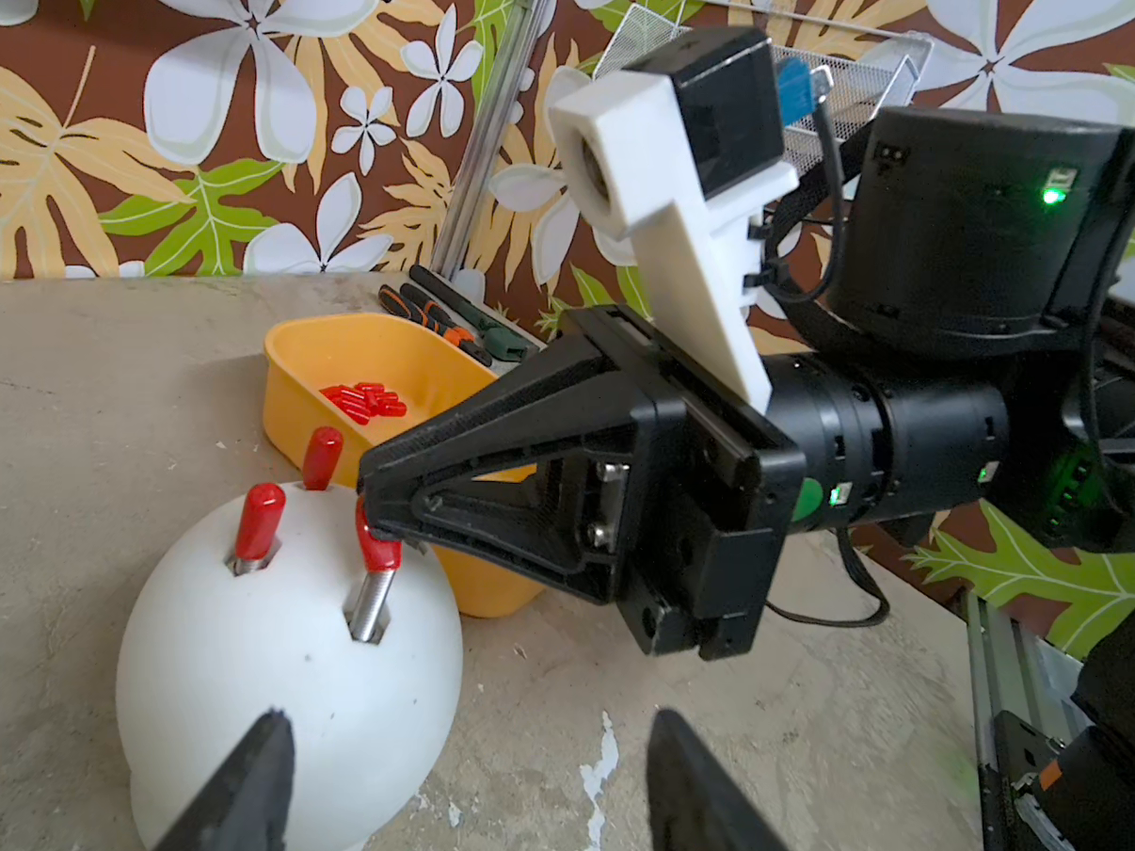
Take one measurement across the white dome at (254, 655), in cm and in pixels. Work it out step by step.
Actual size ~ 10.2 cm
Endpoints: (169, 549), (388, 822)
Apparent size = sqrt((388 - 169)**2 + (822 - 549)**2) = 350 px
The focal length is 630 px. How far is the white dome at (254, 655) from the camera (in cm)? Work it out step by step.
Depth = focal length * actual size / apparent size = 630 * 10.2 / 350 = 18.4 cm
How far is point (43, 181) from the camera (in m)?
0.510
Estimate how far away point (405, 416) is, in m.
0.521
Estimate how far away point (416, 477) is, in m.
0.177
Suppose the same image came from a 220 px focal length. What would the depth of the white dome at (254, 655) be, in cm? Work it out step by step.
Depth = focal length * actual size / apparent size = 220 * 10.2 / 350 = 6.4 cm
